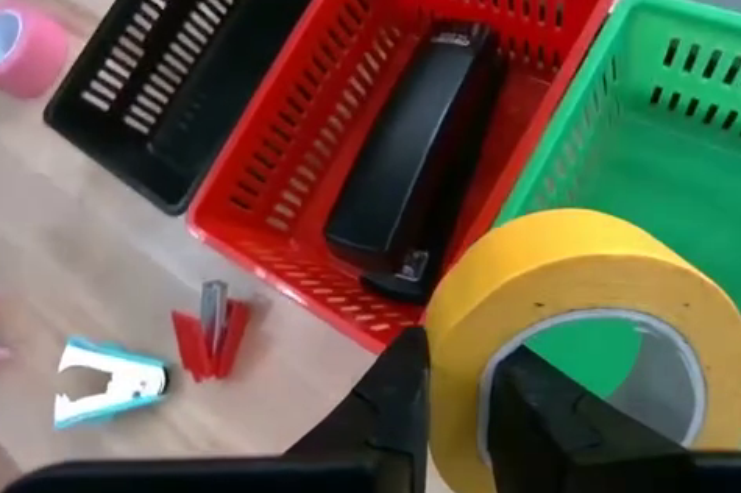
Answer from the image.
If a hand at the photo's centre reaches for the yellow tape roll at (587, 315), does it go left or right?
right
For someone standing opposite the camera and facing it, is the yellow tape roll at (587, 315) to their left or right of the pale blue staple remover at (108, 379)?
left
Which side of the black stapler is the pink tape roll at (16, 44) on, left or right?
left
Printed on a clear overhead transparency and flipped over, which side of the pale blue staple remover at (108, 379) would the black stapler show up on, left or right?
left
Of the two upright gridlines in a rule-of-thirds overlay, which one, left or right, is closer to the pink tape roll at (16, 44)?
left
Relative to the red staple remover at (214, 336), does the yellow tape roll at (587, 315) belong to the background or the foreground of the shot?
the foreground
